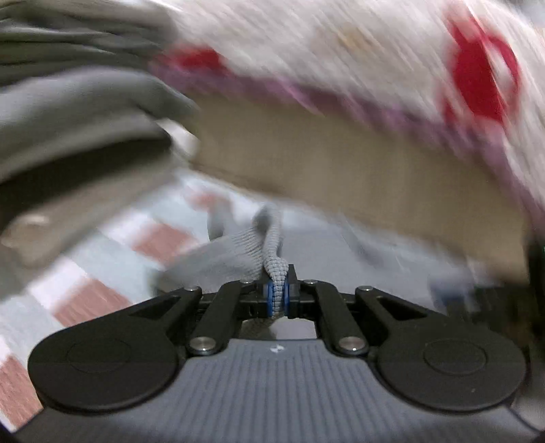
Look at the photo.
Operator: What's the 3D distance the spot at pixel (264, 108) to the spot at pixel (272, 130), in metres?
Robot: I'd say 0.044 m.
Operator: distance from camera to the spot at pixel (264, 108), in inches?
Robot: The spot at pixel (264, 108) sits about 17.0 in away.
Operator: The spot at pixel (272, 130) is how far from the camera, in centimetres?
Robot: The spot at pixel (272, 130) sits about 44.6 cm away.
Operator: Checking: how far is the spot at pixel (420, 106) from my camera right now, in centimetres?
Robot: I'd estimate 33.7 cm.
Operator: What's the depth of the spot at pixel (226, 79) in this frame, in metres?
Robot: I'd estimate 0.413 m.
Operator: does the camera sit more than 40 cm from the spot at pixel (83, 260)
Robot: no
